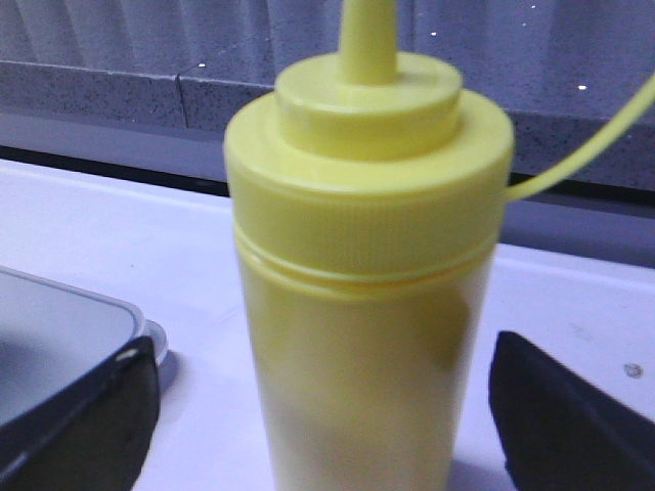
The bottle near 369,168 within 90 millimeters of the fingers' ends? Yes
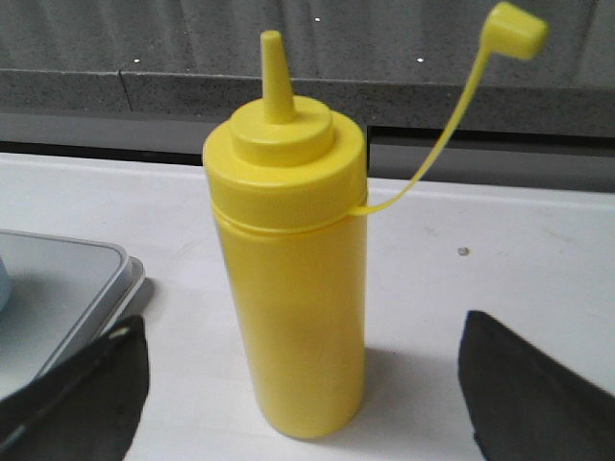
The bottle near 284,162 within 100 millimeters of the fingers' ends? Yes
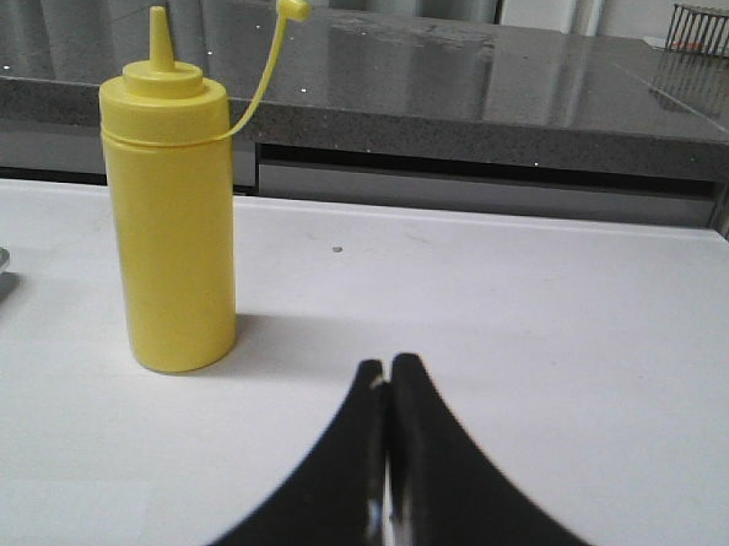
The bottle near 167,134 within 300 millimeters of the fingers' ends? Yes
